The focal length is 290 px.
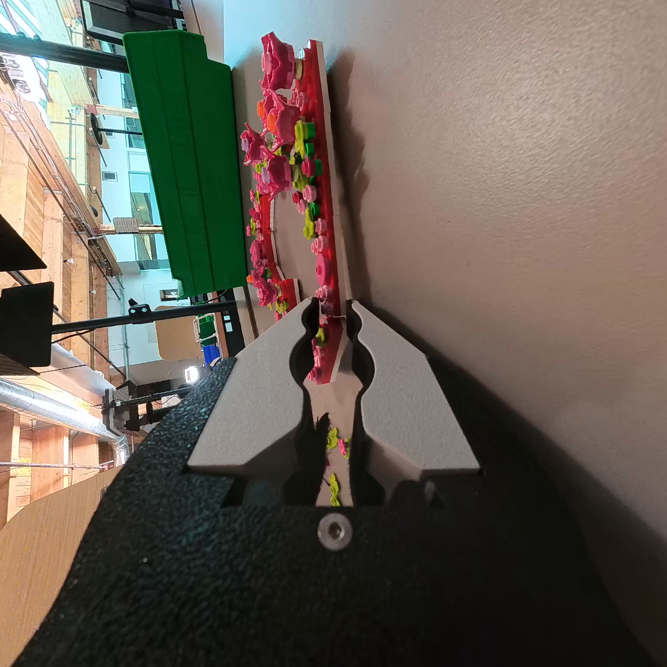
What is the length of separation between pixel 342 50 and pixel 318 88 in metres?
0.017

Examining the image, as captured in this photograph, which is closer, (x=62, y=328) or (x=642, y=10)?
(x=642, y=10)

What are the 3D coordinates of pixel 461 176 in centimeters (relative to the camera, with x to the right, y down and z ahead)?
(3.7, -4.6, 8.4)

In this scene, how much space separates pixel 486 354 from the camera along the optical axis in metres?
0.086

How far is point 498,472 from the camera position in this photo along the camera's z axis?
6.3 centimetres

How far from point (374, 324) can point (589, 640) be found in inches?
3.46

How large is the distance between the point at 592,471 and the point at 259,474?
7.5 centimetres

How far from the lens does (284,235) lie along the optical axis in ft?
0.798

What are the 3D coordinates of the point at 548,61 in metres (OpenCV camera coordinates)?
(0.046, -0.058, 0.061)

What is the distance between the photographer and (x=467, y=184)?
0.082m

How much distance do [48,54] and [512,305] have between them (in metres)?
1.572

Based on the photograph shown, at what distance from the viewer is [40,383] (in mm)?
3608

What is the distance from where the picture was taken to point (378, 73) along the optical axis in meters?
0.108

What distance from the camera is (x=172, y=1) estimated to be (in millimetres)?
1189

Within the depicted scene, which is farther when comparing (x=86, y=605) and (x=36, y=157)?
(x=36, y=157)

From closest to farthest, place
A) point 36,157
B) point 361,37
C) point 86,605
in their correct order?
1. point 86,605
2. point 361,37
3. point 36,157

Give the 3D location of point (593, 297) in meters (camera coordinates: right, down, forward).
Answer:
(0.054, -0.008, 0.060)

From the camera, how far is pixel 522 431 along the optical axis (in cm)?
7.9

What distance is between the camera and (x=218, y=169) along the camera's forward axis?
363 millimetres

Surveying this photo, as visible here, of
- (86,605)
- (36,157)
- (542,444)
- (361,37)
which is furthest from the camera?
(36,157)

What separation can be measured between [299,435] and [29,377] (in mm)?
4912

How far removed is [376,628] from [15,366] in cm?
60.6

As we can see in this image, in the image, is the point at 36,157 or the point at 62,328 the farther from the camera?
the point at 36,157
